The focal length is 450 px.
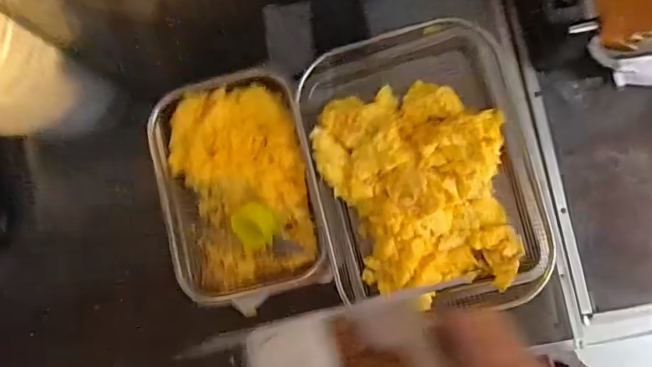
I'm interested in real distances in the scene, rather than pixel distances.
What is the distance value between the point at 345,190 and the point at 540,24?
355mm

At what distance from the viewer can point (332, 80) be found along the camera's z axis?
0.653 metres

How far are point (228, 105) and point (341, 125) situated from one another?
166 mm

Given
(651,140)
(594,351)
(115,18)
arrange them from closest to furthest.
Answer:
(651,140) < (115,18) < (594,351)

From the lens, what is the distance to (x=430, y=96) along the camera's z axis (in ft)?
1.998

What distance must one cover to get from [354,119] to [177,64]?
30.9 centimetres

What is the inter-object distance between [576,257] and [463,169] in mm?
209

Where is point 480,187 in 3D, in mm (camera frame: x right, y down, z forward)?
(193, 4, 557)

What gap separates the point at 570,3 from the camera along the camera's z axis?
56.2 cm

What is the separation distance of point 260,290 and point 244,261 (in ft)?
0.157

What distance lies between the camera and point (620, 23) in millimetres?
604

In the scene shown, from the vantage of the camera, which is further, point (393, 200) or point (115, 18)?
point (115, 18)

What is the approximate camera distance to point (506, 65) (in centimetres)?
62.6

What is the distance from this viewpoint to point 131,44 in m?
0.698

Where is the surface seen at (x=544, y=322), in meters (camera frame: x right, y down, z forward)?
(0.295, 0.188, 0.592)

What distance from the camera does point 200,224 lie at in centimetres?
66.9

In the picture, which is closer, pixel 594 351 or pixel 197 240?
pixel 197 240

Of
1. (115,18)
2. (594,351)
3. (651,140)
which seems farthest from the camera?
(594,351)

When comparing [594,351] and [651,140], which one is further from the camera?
[594,351]

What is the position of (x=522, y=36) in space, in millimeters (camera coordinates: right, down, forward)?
(275, -205, 630)

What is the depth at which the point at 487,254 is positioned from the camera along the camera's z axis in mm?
586

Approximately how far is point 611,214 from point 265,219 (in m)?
0.479

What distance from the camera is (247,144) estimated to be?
634mm
